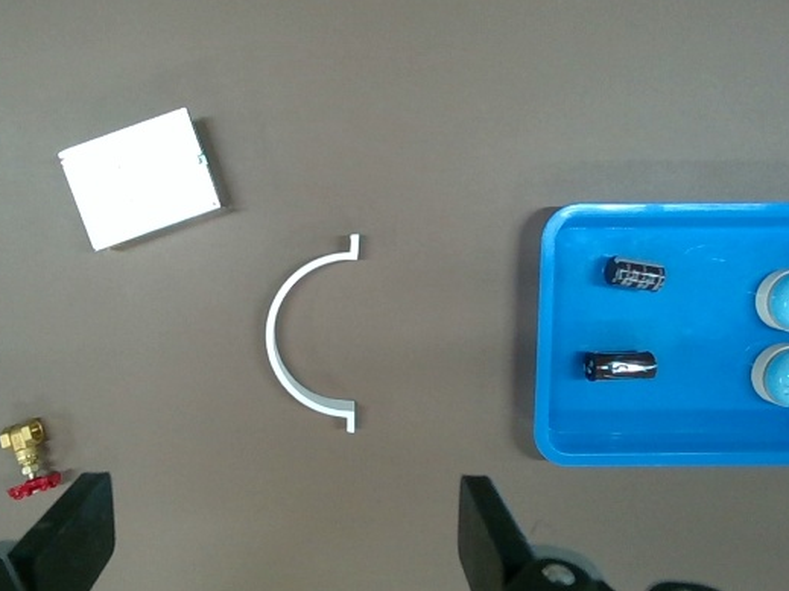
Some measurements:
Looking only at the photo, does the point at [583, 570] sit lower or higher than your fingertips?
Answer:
lower
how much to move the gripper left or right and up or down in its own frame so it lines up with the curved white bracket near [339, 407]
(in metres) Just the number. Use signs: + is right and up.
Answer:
0.03, -0.10
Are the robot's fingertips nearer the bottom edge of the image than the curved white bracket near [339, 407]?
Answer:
yes
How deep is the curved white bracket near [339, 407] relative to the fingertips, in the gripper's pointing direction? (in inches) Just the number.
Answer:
17
